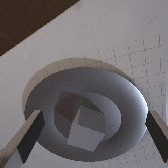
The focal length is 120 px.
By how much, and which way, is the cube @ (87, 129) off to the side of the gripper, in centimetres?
1.5 centimetres left, more or less.
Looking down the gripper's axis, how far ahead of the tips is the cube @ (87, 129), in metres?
0.067 metres forward.
